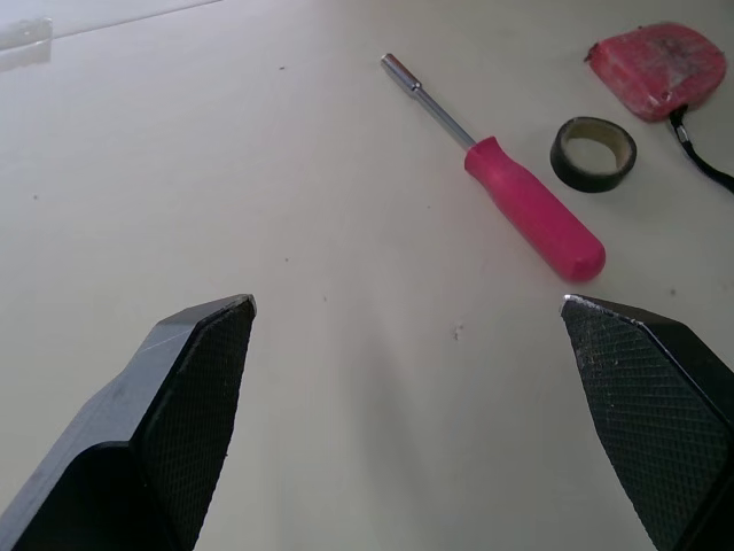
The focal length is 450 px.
the camera and the surface at (690, 465) more than 9 cm apart?

No.

Compare the depth of the surface at (356, 75) and the surface at (329, 373); which is closer to the camera?

surface at (329, 373)

How much further from the camera does the surface at (414, 253) appear to be than the surface at (375, 458), in cm?

4.5

What's the z-distance of the surface at (654, 494) from the camera, in cm?

7.0

